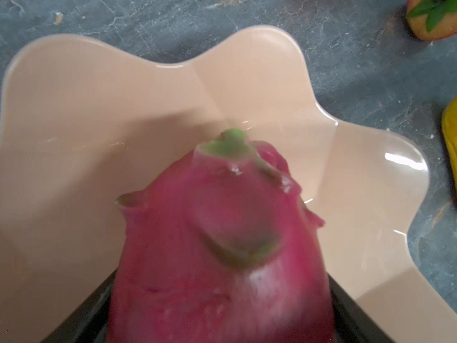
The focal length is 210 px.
[request] Rotate this image 180 degrees: would the dragon fruit at (222, 286) then appear lower than the strawberry at (448, 2)?
[reply] No.
[request] If the photo were cut vertically halfway between the strawberry at (448, 2) and the dragon fruit at (222, 286), would the strawberry at (448, 2) be on the left or right piece?
[reply] Right.
[request] If pixels are streamed from the bottom row upward, does the dragon fruit at (222, 286) arrive after the strawberry at (448, 2)?
[reply] No.
[request] Is a rightward move in the image the correct choice for getting from the dragon fruit at (222, 286) to the strawberry at (448, 2)?
[reply] Yes.
